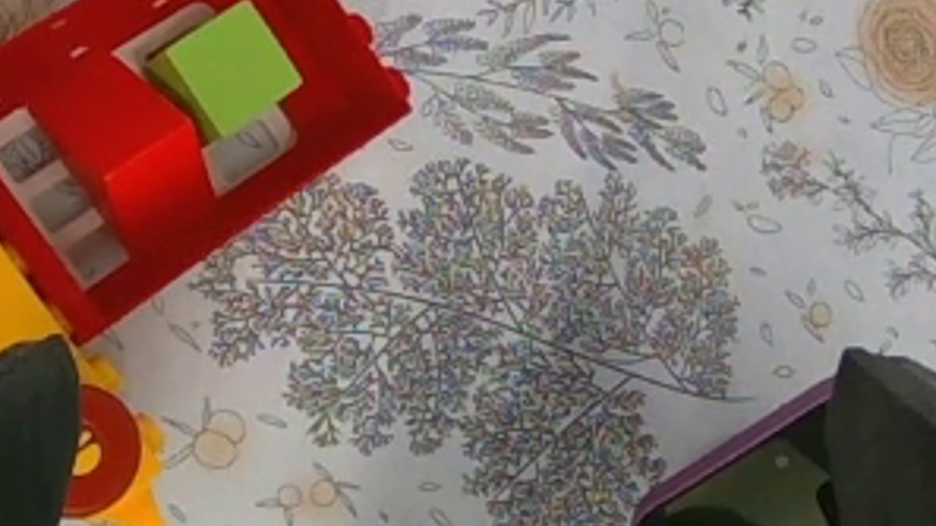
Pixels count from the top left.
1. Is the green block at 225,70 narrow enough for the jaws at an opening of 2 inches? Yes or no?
Yes.
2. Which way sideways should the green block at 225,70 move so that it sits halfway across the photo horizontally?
Right.
